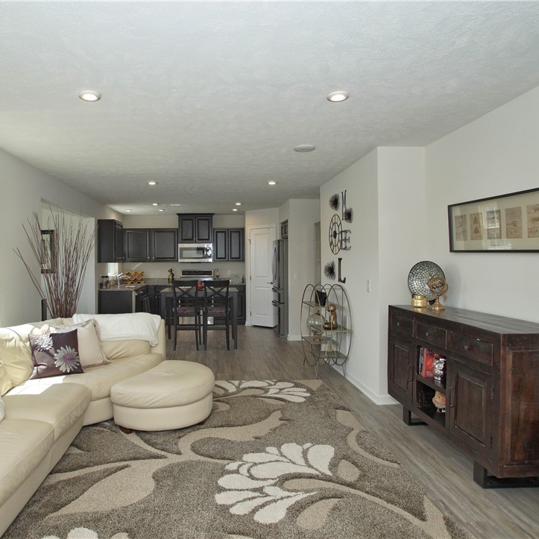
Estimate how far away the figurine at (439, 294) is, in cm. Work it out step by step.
Opposite edges: (436, 275), (441, 311)
Real size ≈ 29.0 cm
Size in the image = √((441 - 436)² + (311 - 275)²) = 36 px
Focal length ≈ 360 px
Distance from the camera = focal length · real size / size in the image = 360 · 29.0 / 36 = 290.0 cm
